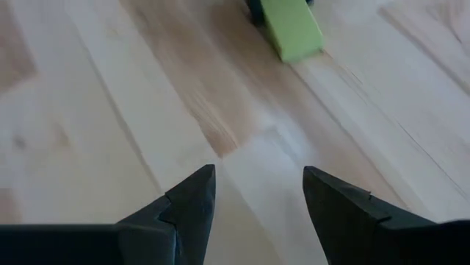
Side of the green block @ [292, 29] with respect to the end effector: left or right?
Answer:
Right.
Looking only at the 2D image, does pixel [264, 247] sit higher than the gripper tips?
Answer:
No.
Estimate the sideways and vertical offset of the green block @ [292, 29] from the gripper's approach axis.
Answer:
Right 29 mm, up 67 mm.
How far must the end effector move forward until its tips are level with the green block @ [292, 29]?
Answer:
Approximately 90 mm.
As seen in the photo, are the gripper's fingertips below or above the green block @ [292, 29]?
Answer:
Below.
